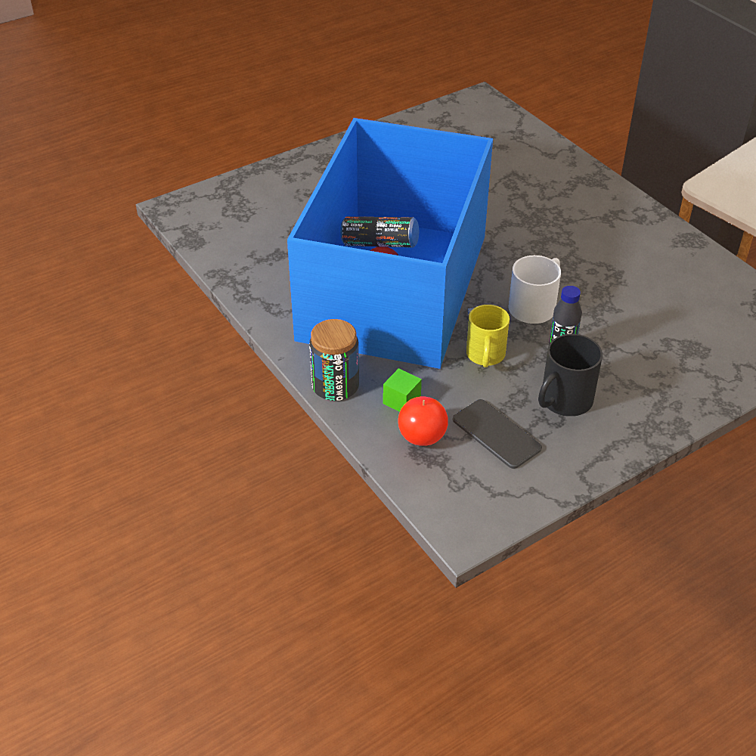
The mug @ (x=568, y=383) has a depth from the camera of 1.7 m.
The spot at (x=478, y=457) is at a depth of 1.7 m.
The scene depth at the jar @ (x=334, y=360) is 1.7 m.
The estimated depth of the phone @ (x=497, y=433) from the camera is 1.8 m.
Between the spot at (x=651, y=247) and the spot at (x=342, y=364), the one lying at greater depth is the spot at (x=651, y=247).
The distance between the lens and the spot at (x=258, y=163) is 2.3 m.
